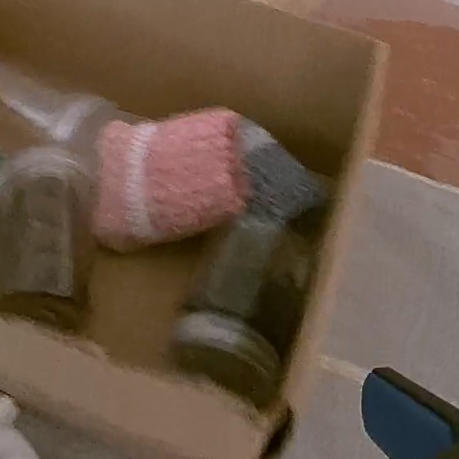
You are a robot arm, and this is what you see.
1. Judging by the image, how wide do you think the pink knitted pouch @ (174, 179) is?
around 7.6 centimeters
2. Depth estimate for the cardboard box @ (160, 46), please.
around 35.0 centimeters
